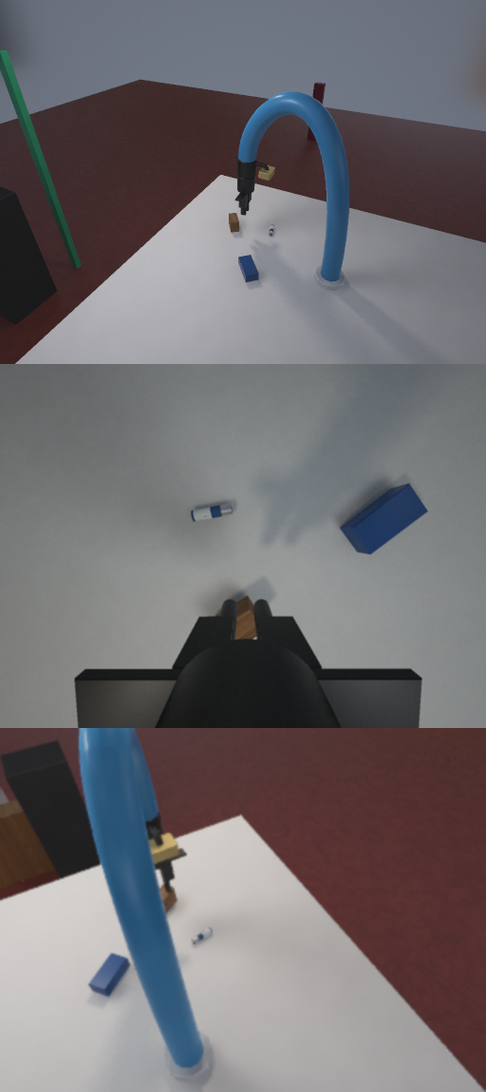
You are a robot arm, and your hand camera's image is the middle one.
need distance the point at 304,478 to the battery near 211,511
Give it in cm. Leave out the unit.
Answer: 12.7
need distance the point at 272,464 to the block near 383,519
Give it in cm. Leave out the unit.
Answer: 14.7
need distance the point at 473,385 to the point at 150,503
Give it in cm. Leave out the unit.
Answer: 43.7
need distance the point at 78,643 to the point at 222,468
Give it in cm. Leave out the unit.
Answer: 30.3
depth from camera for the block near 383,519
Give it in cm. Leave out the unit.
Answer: 22.0
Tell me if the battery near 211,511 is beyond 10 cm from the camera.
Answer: yes
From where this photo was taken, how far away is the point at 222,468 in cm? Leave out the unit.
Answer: 23.9
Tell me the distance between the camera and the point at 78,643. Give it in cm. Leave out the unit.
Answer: 25.4
